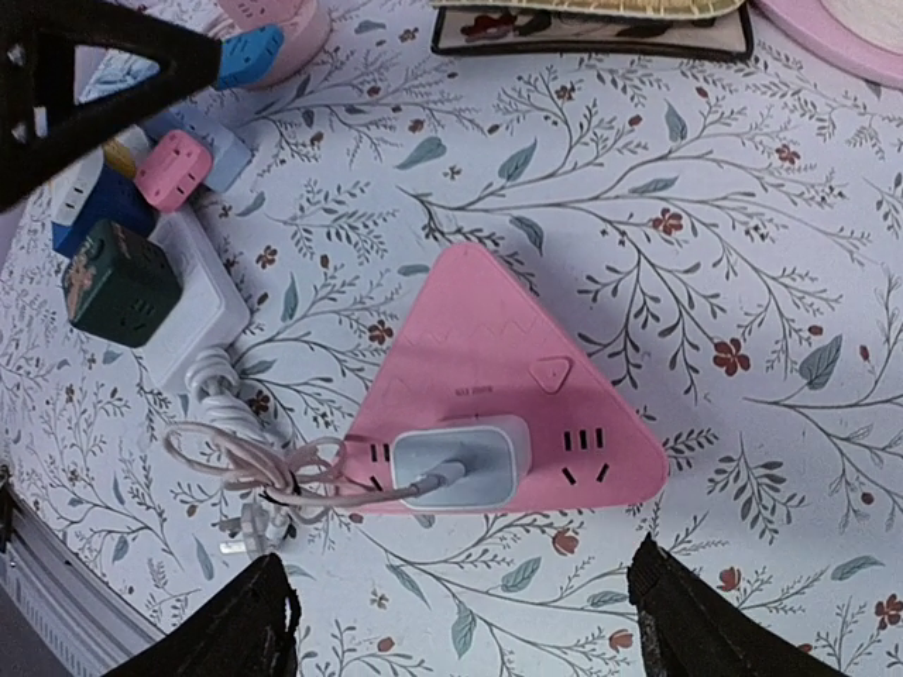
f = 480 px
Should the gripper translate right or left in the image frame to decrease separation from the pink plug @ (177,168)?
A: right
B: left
B
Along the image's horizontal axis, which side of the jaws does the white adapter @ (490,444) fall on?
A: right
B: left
A
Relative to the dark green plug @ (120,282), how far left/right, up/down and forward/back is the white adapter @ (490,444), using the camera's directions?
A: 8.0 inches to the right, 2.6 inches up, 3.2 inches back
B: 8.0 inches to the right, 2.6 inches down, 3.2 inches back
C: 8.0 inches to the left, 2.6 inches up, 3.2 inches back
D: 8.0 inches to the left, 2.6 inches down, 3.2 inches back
B
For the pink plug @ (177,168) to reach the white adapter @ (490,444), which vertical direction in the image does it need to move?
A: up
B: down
B
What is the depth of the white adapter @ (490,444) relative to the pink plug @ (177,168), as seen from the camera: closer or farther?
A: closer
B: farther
A
